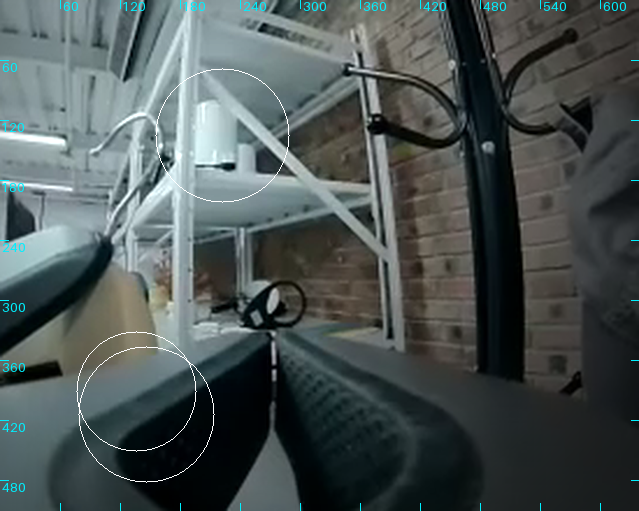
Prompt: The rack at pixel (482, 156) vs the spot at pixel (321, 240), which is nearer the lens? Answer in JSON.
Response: {"estimate": "rack at pixel (482, 156)"}

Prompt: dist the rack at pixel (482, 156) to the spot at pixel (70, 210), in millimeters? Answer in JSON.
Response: {"estimate_mm": 4611}

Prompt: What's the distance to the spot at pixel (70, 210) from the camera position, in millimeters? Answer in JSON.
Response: {"estimate_mm": 3659}

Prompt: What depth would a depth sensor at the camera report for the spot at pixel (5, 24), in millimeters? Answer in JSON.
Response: {"estimate_mm": 1548}

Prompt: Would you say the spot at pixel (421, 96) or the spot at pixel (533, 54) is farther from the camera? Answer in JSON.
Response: {"estimate": "spot at pixel (421, 96)"}

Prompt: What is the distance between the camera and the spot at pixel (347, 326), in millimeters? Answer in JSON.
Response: {"estimate_mm": 1191}

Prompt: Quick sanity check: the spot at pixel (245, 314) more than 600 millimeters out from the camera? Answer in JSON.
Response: {"estimate": true}

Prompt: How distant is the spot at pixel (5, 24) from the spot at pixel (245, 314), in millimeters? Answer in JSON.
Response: {"estimate_mm": 2701}

